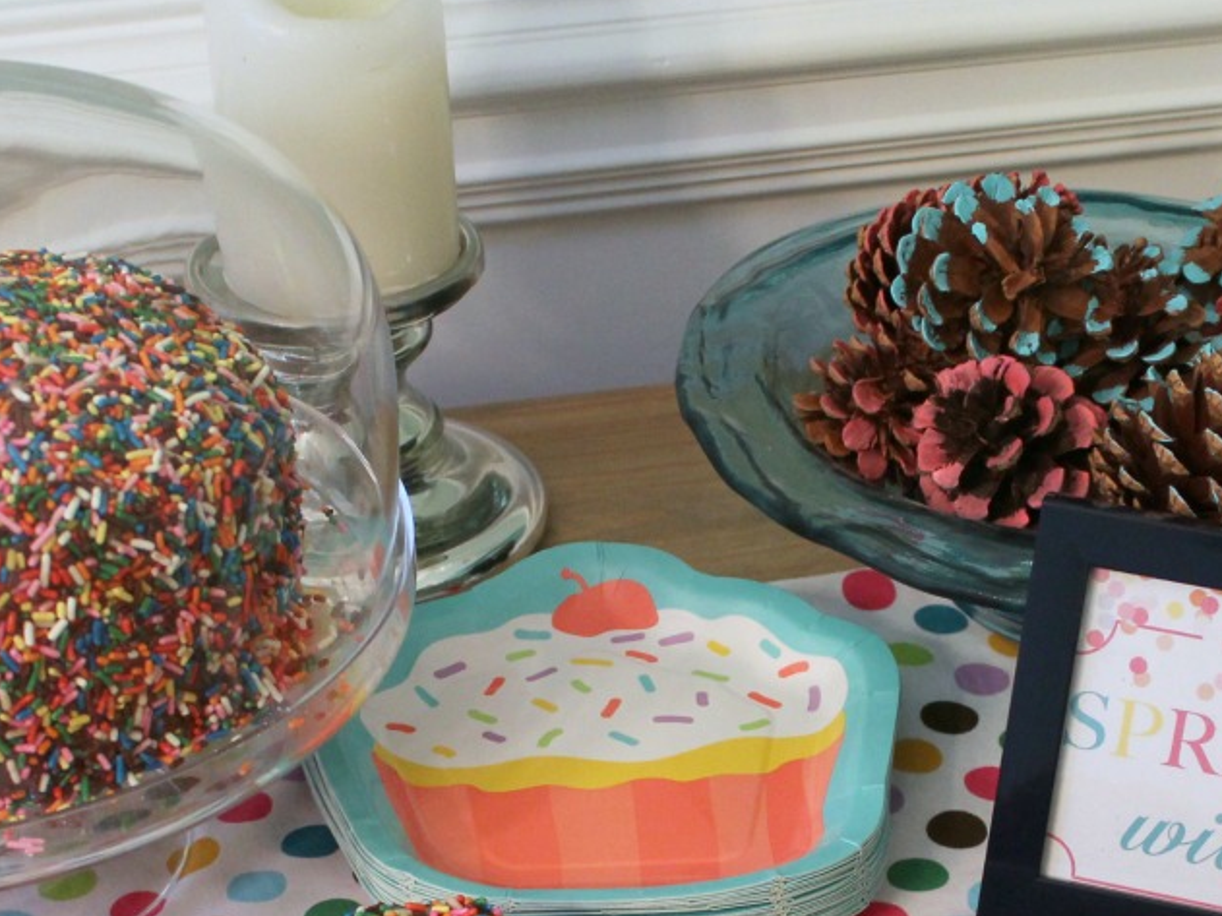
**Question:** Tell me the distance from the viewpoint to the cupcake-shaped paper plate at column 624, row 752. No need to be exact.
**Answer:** approximately 1079 millimetres

